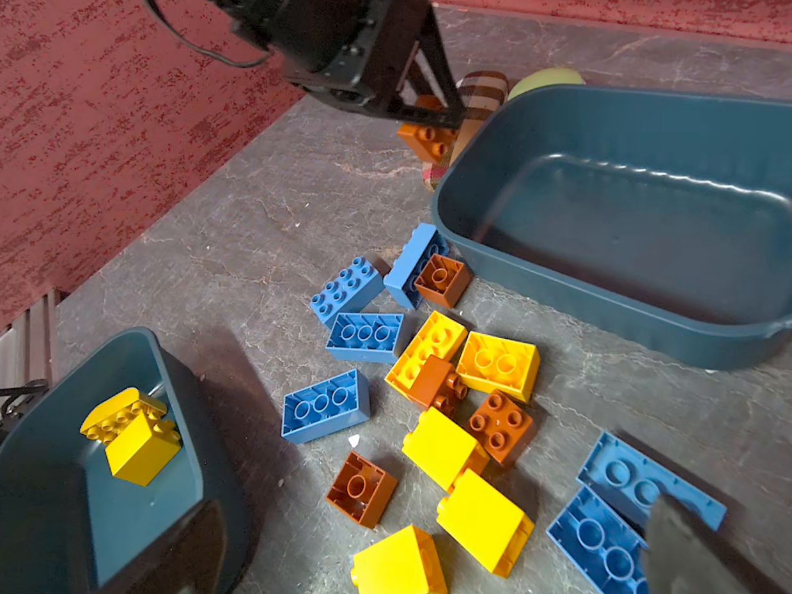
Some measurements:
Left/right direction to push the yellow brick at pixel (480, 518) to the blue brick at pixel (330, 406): left.
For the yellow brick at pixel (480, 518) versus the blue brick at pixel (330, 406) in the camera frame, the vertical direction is down.
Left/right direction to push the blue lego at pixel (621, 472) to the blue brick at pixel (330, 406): left.
